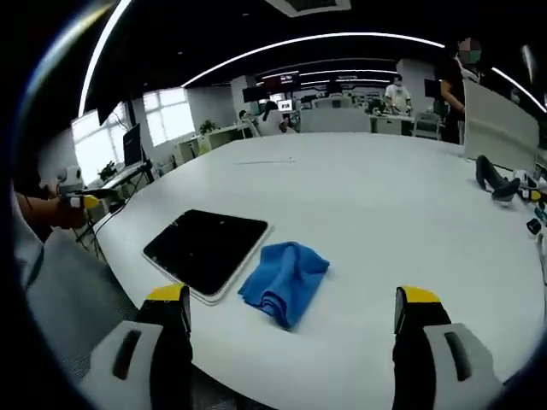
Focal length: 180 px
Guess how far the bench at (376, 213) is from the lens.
Measured from the camera, the bench at (376, 213) is 283 mm away.
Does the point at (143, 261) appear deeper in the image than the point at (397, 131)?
no
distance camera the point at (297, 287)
The z-distance from the camera to the point at (297, 287) is 166 mm.
